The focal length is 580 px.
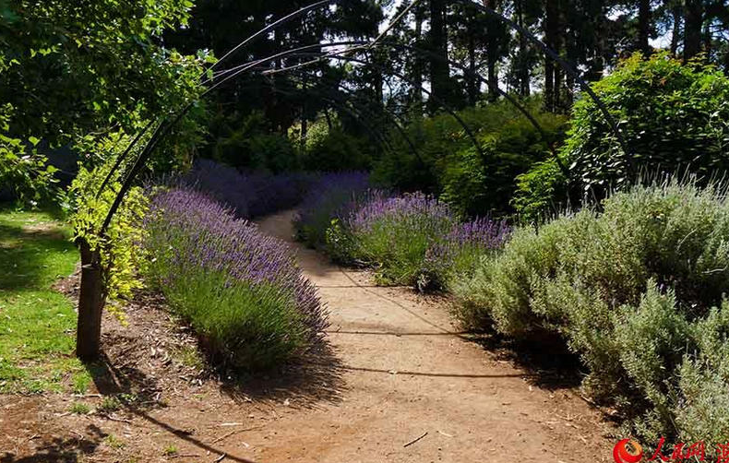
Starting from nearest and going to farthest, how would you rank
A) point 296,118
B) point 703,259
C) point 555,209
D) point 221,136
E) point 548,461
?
point 548,461 < point 703,259 < point 555,209 < point 221,136 < point 296,118

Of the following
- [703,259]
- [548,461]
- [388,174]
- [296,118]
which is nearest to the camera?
[548,461]

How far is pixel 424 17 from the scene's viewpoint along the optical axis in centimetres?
2322

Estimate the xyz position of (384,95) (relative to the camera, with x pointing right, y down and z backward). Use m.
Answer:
(1.02, -7.04, -29.68)

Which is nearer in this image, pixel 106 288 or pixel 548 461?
pixel 548 461

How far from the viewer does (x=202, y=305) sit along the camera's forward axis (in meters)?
3.84

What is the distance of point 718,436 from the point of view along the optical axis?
2.42 m

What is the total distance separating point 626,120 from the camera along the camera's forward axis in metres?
5.34

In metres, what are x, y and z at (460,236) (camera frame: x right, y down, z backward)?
(1.02, 0.05, -6.21)

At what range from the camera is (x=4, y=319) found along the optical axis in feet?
14.2

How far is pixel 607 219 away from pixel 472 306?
4.57ft

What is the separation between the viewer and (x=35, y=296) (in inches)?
195

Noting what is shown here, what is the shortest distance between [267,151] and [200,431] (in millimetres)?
12835

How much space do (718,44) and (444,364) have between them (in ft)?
75.3

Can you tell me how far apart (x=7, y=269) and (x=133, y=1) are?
419 centimetres

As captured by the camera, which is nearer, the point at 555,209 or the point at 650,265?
the point at 650,265

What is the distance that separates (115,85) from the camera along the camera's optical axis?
2512 millimetres

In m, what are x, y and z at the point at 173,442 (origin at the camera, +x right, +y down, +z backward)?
(-1.00, 1.10, -3.02)

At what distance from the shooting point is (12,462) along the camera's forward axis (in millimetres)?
2644

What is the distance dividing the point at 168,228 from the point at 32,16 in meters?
3.08

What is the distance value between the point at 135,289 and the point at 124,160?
163 centimetres

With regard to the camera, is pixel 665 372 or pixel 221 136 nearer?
pixel 665 372

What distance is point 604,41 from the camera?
21475 mm
